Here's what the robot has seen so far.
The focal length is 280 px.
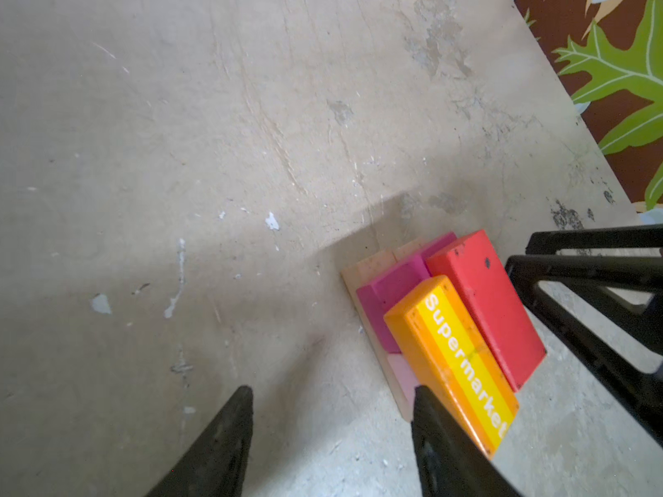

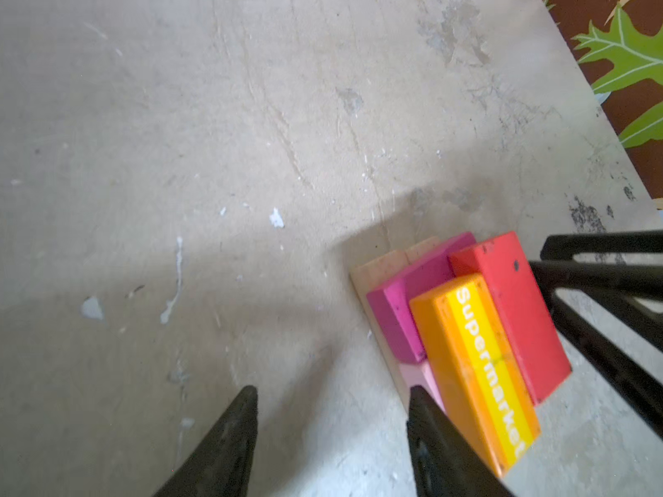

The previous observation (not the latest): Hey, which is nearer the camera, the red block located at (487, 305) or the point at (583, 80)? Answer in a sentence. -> That's the red block located at (487, 305).
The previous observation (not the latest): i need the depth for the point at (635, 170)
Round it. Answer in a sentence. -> The camera is 37 cm from the point at (635, 170).
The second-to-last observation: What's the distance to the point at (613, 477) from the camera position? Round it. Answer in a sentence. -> The point at (613, 477) sits about 19 cm away.
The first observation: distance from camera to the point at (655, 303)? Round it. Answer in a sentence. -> The point at (655, 303) sits about 14 cm away.
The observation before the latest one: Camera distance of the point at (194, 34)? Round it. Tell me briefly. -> 15 cm or so.
